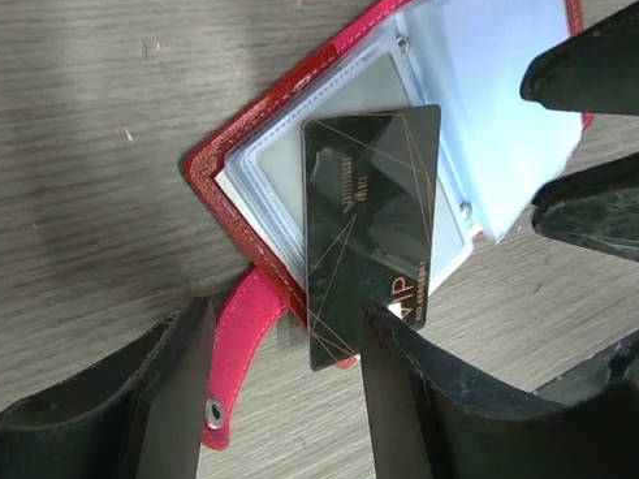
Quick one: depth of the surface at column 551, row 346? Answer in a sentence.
The depth of the surface at column 551, row 346 is 0.287 metres.
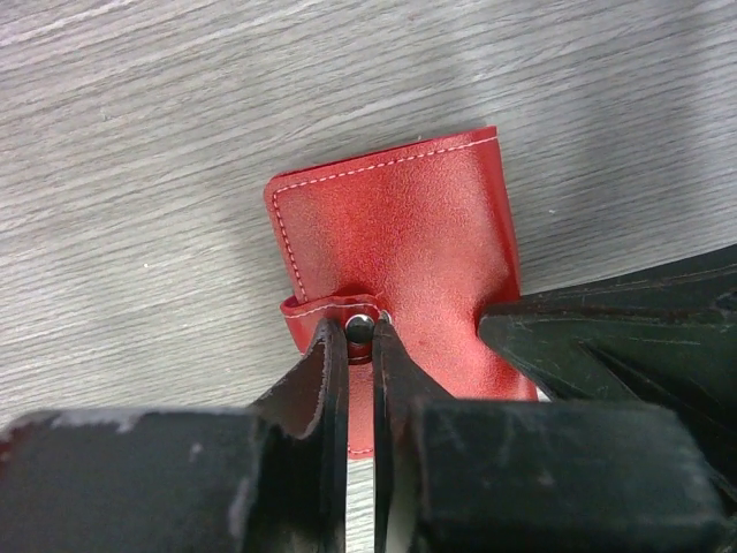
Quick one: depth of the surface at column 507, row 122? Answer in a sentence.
The depth of the surface at column 507, row 122 is 0.149 metres.
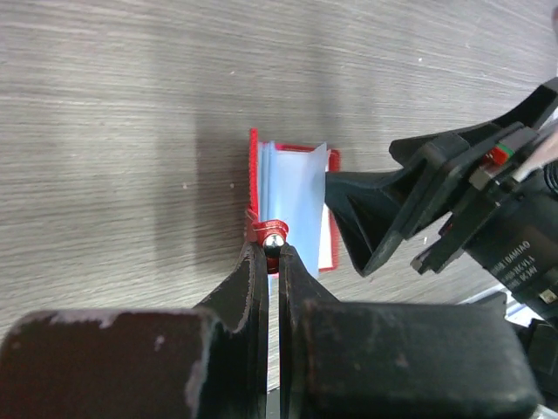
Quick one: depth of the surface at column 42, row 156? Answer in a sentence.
The depth of the surface at column 42, row 156 is 0.180 metres.
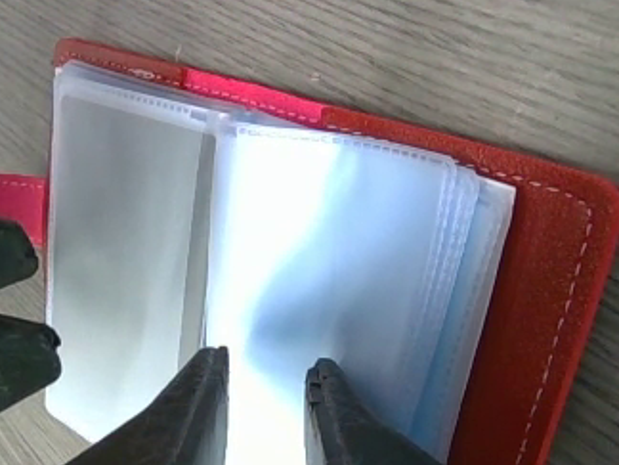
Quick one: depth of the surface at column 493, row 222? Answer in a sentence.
The depth of the surface at column 493, row 222 is 0.119 metres.
